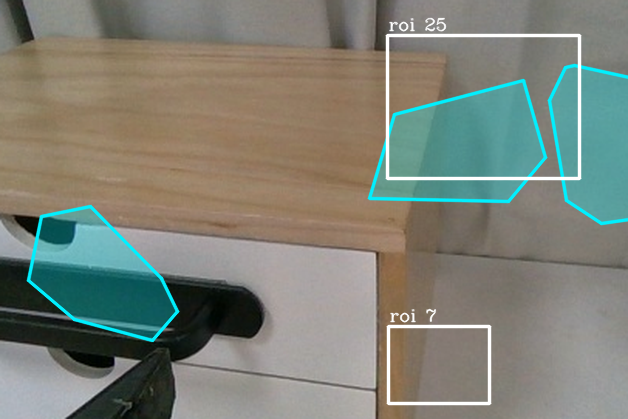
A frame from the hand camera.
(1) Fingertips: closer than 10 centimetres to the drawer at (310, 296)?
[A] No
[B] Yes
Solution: [A] No
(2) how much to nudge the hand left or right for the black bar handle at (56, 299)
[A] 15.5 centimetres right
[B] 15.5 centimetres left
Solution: [B] 15.5 centimetres left
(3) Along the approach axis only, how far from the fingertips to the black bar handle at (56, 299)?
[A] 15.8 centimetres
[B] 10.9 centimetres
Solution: [A] 15.8 centimetres
